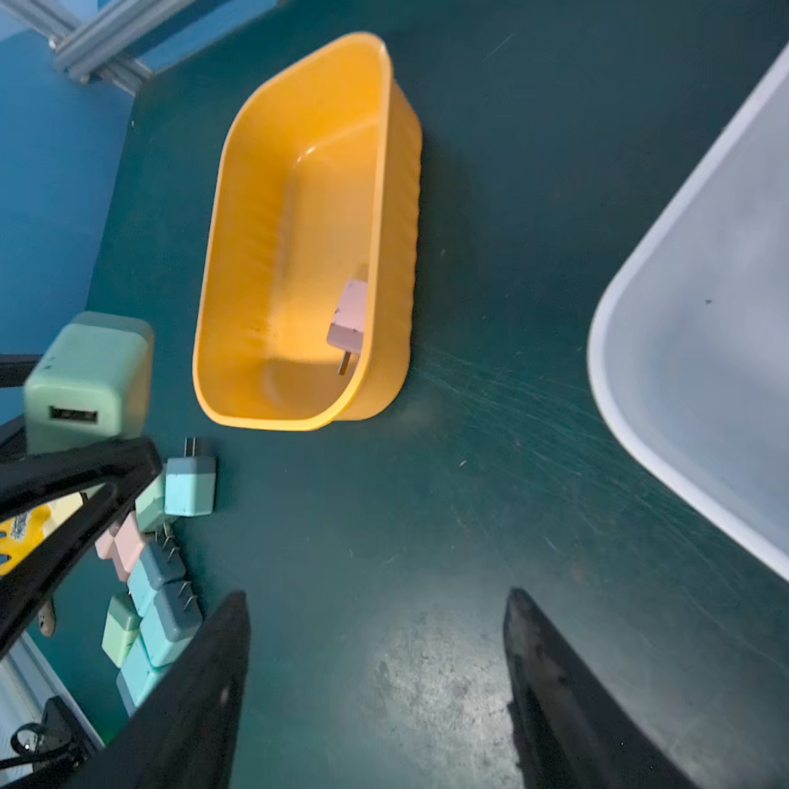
fingertips to the orange-yellow plastic tub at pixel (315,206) under 100 mm?
(A) No (B) Yes
A
